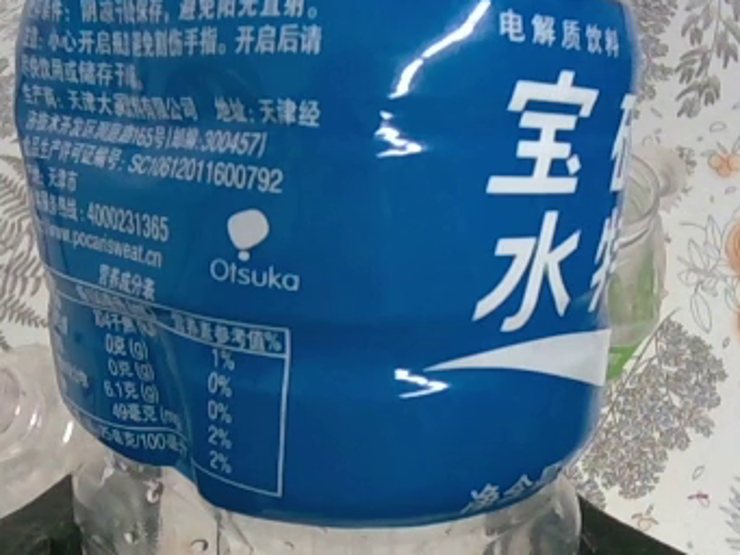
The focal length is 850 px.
### Would the bottle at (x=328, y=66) be close enough for the gripper fingertips to reach if they can move at most 5 centimeters in a straight line?
1. Yes
2. No
2

### In this gripper-camera shot, is the blue label positioned more than 20 centimeters from the fingertips, measured point to point?
1. No
2. Yes
1

